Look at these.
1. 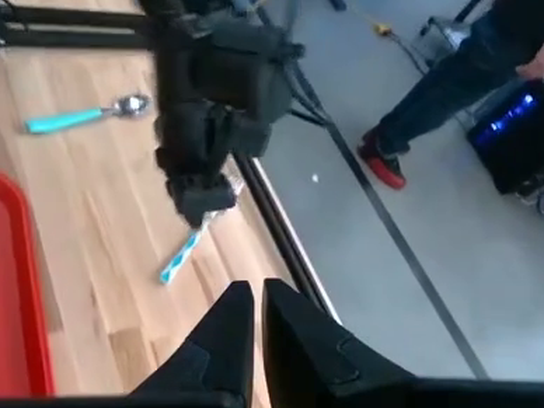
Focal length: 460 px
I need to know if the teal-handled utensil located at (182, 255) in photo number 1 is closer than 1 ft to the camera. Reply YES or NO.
NO

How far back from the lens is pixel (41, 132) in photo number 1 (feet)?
About 2.0 ft

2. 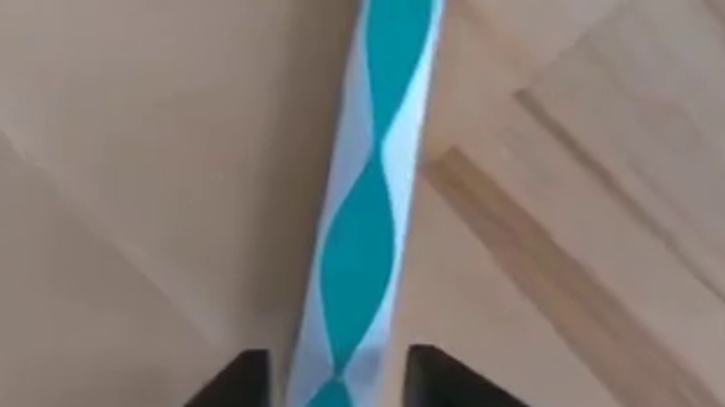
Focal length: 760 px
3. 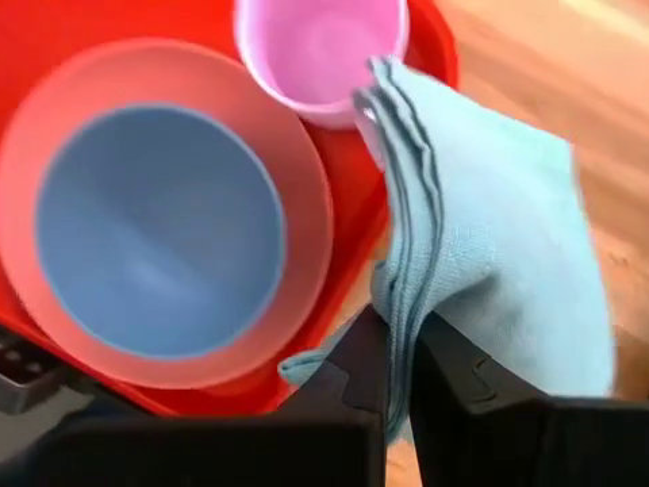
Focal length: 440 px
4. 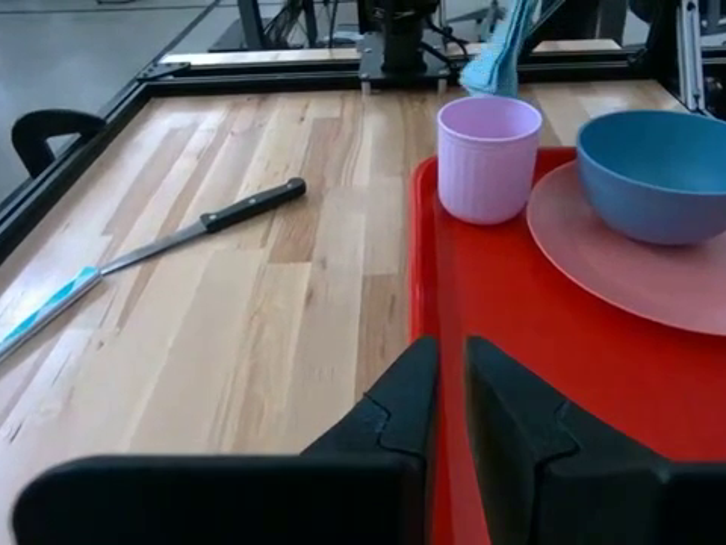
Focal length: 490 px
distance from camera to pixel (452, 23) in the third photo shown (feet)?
About 1.0 ft

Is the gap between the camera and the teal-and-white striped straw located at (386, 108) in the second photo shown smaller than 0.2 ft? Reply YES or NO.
NO

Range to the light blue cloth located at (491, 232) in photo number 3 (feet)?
About 0.3 ft

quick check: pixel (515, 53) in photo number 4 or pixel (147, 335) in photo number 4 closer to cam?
Pixel (147, 335) in photo number 4

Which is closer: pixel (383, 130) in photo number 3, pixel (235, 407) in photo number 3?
Pixel (383, 130) in photo number 3

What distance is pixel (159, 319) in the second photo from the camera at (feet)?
About 0.4 ft

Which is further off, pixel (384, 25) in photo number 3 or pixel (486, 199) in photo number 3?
Pixel (384, 25) in photo number 3

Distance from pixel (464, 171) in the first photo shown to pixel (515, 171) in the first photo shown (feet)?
About 0.9 ft

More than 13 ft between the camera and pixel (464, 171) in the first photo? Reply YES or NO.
NO

